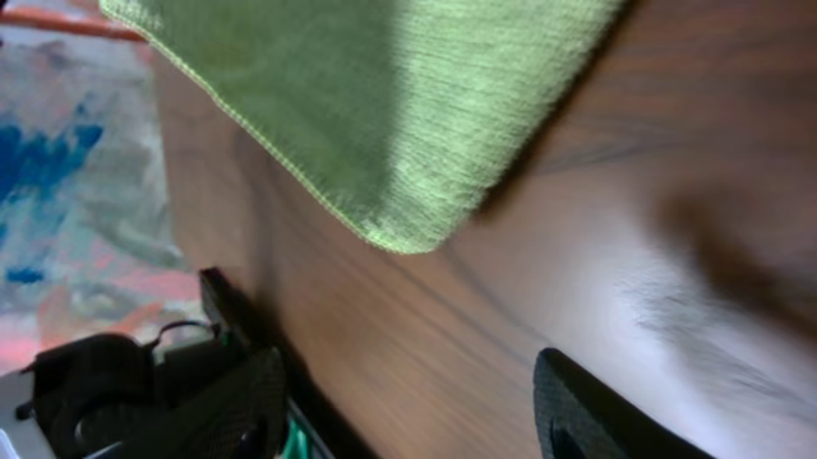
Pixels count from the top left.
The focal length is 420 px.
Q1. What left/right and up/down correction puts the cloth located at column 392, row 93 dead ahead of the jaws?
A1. left 0.5 cm, up 5.1 cm

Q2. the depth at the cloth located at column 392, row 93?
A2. 16.5 cm

